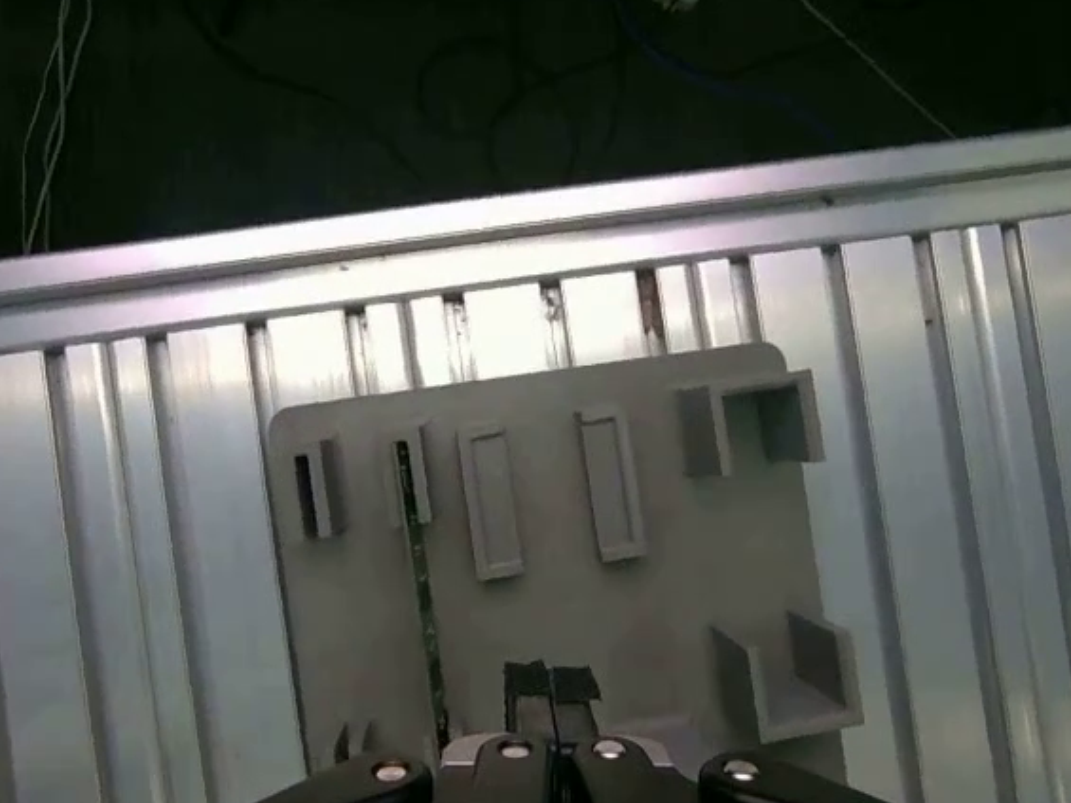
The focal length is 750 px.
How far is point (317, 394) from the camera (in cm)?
30.0
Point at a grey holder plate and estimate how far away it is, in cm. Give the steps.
Pixel: (617, 529)
Edge pixels: (287, 608), (811, 536)
Apparent span = sqrt((811 - 287)^2 + (608 - 536)^2) = 529 px
Real span ≈ 20.9 cm
Depth = focal length * real span / apparent span = 750 * 20.9 / 529 = 29.6 cm
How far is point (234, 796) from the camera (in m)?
0.292
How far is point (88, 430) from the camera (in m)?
0.296
